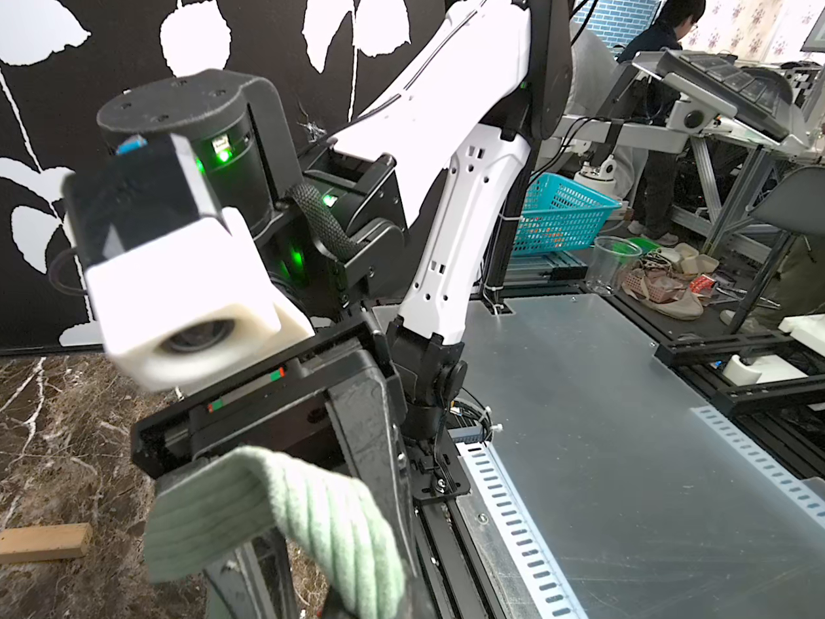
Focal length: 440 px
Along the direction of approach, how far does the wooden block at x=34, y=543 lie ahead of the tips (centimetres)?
21.7 cm
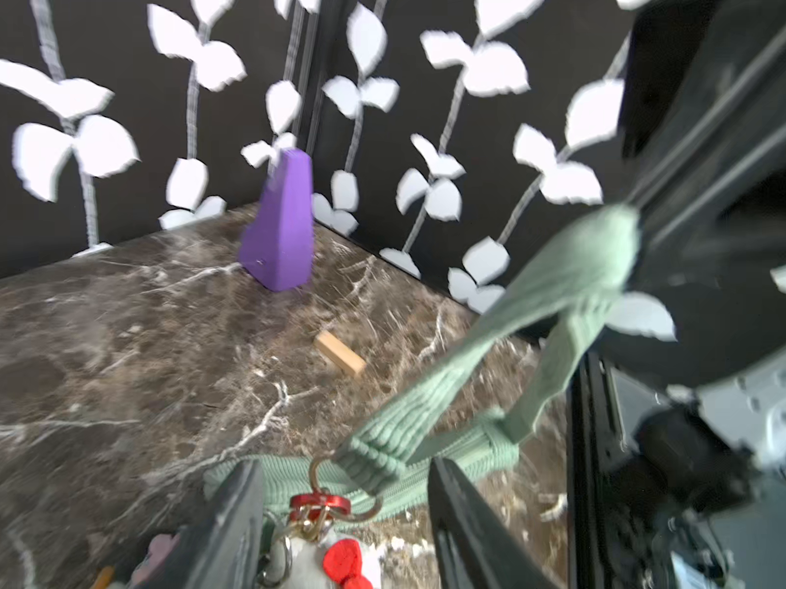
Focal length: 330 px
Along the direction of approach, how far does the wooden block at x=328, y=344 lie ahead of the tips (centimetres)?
31.8 cm
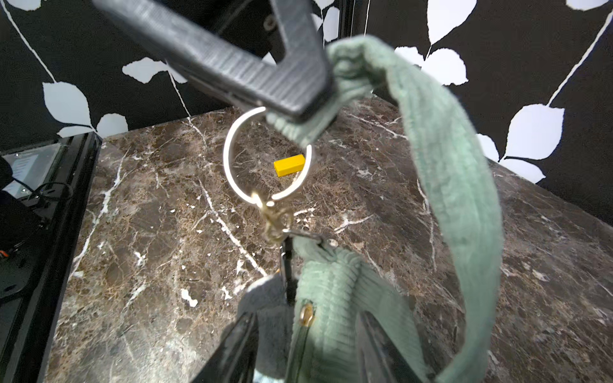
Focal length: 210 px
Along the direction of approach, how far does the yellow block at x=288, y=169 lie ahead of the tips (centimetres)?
31.4 cm
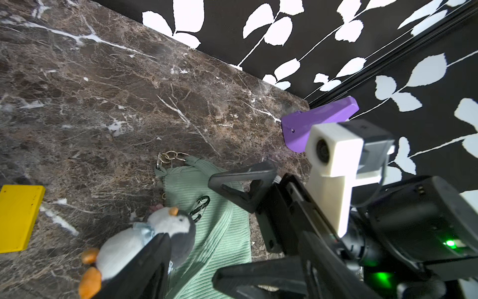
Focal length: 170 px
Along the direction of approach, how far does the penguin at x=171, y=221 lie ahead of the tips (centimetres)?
7.1 cm
